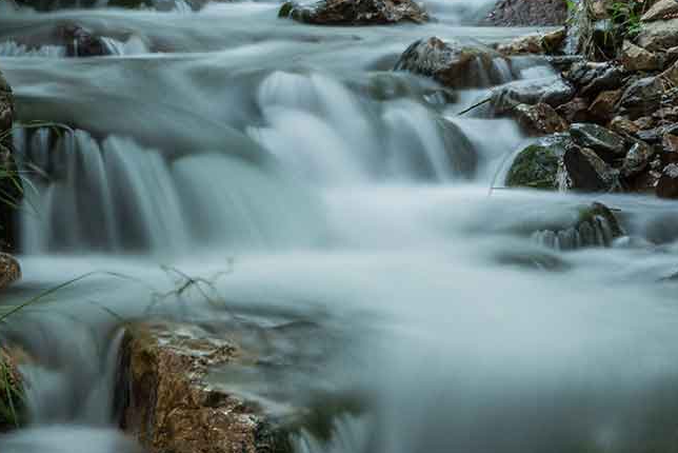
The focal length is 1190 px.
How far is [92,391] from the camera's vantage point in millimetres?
4431

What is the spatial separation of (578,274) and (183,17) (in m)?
5.20

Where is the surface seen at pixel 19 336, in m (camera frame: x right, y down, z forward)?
(-1.20, 0.41, 4.54)

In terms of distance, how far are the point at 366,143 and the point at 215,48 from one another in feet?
6.67

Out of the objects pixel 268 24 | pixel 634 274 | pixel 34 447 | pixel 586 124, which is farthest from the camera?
pixel 268 24

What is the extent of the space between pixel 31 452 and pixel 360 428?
1118 mm

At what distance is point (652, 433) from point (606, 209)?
2085 millimetres

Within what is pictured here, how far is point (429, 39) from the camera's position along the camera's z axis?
8.26 metres

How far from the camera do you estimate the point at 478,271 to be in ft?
18.6

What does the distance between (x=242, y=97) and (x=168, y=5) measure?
2765 millimetres

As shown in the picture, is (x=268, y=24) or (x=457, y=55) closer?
(x=457, y=55)

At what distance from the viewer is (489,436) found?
167 inches

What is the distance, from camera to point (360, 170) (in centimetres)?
720

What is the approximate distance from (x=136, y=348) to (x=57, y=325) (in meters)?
0.50

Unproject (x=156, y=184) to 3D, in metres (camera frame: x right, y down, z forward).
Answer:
(-0.94, -0.22, 6.23)

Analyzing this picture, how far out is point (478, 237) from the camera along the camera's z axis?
6174 mm

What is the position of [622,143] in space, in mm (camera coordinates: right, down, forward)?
(1624, -473, 6768)

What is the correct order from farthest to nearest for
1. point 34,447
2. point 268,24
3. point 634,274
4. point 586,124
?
point 268,24, point 586,124, point 634,274, point 34,447

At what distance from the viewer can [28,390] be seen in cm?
437

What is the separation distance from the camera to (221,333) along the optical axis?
4.49 m

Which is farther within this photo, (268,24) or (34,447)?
(268,24)

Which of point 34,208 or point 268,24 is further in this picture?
point 268,24

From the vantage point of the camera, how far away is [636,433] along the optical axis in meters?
4.19
